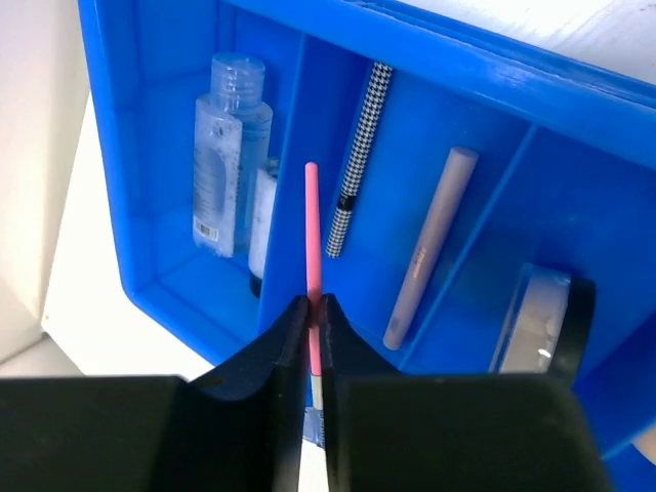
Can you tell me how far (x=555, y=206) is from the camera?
17.4cm

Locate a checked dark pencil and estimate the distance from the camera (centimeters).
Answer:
(359, 154), 20.5 centimeters

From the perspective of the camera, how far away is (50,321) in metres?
0.648

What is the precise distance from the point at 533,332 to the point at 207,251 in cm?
21.6

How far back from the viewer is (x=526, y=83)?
9.2cm

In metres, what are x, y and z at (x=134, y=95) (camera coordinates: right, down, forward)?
(-0.089, -0.070, 0.183)

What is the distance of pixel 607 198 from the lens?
0.162m

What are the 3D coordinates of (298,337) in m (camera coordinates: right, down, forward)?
(-0.008, 0.023, 0.107)

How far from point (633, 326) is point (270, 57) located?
0.711ft

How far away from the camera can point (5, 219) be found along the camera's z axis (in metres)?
0.403

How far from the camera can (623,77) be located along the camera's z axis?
0.145 meters

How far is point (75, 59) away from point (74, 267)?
0.901ft

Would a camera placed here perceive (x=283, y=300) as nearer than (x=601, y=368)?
No

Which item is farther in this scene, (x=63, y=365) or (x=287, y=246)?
(x=63, y=365)

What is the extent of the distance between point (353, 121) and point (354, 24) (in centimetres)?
9.7

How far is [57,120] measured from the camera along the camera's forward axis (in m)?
0.343

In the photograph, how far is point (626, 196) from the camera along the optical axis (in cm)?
15.9

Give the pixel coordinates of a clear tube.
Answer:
(228, 154)

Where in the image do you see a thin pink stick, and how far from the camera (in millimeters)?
(313, 236), 148 millimeters

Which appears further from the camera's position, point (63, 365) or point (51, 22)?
point (63, 365)

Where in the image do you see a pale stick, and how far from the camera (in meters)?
(431, 247), 0.202 meters
